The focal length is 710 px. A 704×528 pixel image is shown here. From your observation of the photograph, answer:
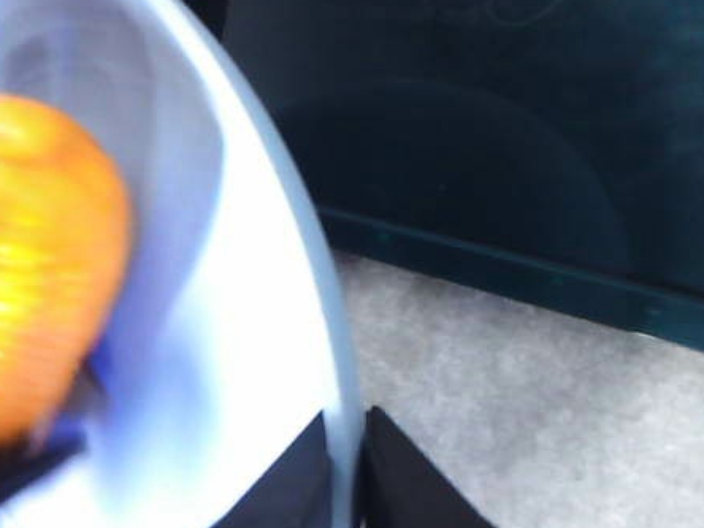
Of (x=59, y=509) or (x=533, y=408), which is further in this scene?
(x=533, y=408)

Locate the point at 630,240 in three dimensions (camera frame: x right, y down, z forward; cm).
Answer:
(6.4, -0.5, 16.4)

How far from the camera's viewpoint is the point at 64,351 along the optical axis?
0.433ft

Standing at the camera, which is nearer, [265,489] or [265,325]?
[265,489]

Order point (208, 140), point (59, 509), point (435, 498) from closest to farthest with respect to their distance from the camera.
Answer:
point (435, 498) → point (208, 140) → point (59, 509)

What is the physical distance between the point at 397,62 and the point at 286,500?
139 millimetres

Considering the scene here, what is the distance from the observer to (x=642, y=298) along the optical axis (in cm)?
16.2

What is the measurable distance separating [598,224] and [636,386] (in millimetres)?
39

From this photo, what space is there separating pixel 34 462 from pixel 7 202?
53mm

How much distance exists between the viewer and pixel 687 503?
0.536ft

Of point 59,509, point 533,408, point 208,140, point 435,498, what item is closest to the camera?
point 435,498

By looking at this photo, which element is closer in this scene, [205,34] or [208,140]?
[205,34]

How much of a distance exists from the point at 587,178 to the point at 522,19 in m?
0.043

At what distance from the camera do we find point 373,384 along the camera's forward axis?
208 mm

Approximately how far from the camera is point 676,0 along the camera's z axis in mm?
157

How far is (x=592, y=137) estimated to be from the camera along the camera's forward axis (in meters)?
0.168

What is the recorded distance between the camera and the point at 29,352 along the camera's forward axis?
0.127 m

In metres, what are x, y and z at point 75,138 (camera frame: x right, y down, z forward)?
(-0.049, -0.022, 0.128)

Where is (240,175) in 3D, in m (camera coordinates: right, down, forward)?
(-0.019, -0.015, 0.119)

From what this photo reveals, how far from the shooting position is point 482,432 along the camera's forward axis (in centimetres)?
19.0

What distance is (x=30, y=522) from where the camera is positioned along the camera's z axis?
0.522 ft

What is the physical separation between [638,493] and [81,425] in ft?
0.416

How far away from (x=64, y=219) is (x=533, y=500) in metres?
0.132
